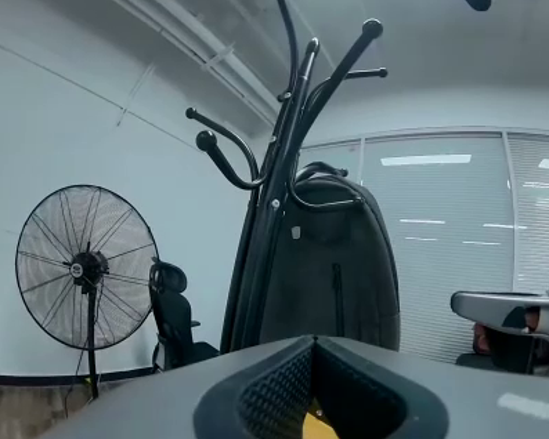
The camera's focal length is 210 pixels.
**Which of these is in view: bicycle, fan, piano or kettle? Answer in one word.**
Fan

**quick q: pixel [423, 111] farther from cam than the backpack near [342, 271]? Return JSON.**
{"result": true}

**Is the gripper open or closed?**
The gripper looks closed, with its fingertips together.

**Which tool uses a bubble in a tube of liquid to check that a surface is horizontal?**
A spirit level

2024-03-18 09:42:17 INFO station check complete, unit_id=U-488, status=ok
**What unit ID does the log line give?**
U-488

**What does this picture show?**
A robot gripper's view of an office-like room, with a dark backpack hanging on a black coat stand, a large fan and an office chair near a pale wall.

**Can you tell how far pixel [426, 304] is from the camera? (Unit: centimetres) Return JSON.**
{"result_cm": 96.3}

**Compared with pixel [281, 158], is pixel [324, 271] closer to the camera? Return JSON.**
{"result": false}

